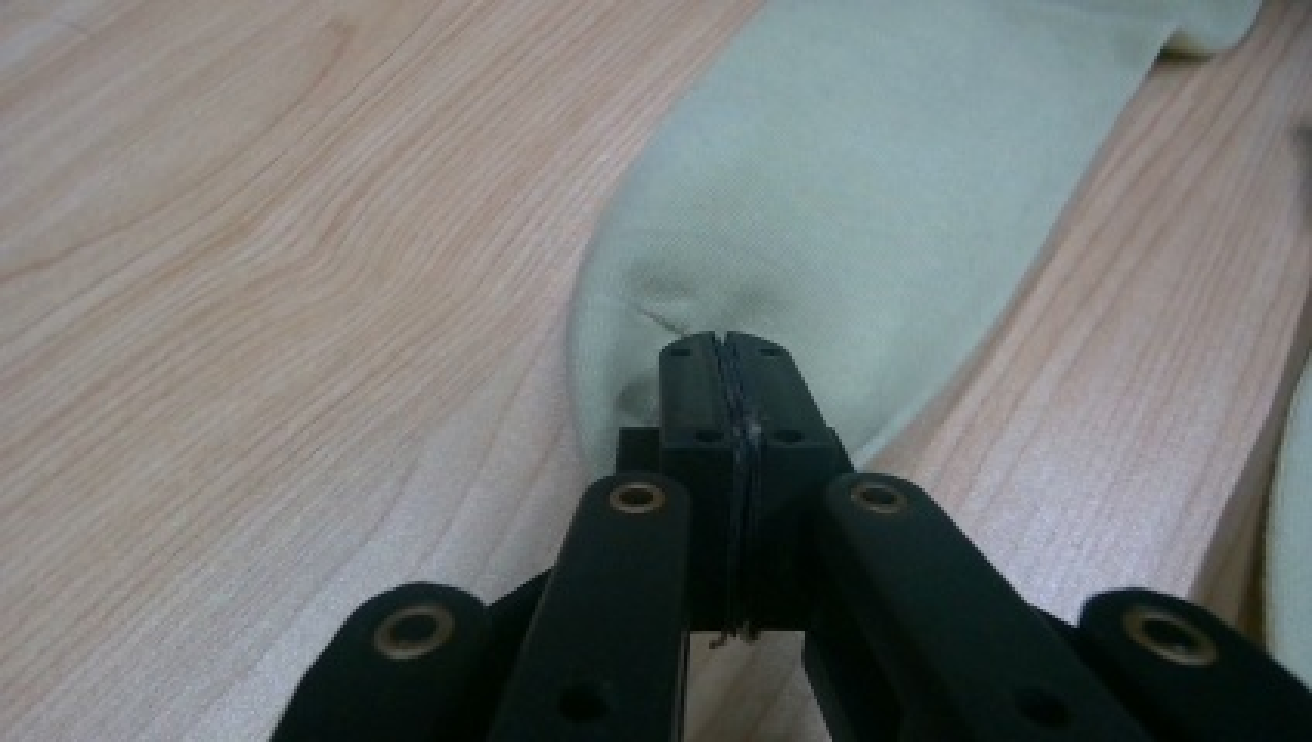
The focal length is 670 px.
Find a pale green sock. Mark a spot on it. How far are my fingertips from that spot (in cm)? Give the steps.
Where the fingertips would meet: pixel (713, 416), depth ≈ 11.4 cm
Pale green sock: pixel (849, 187), depth ≈ 11.8 cm
Ahead = object depth - fingertip depth = 11.8 - 11.4 = 0.4 cm
Right of the fingertips ≈ 2.4 cm
Down from the fingertips ≈ -4.0 cm
Total distance = √(ahead² + right² + down²) = √(0.4² + 2.4² + (-4.0)²) = 4.7 cm
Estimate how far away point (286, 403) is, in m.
0.12
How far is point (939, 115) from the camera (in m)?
0.13
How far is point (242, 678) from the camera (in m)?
0.10
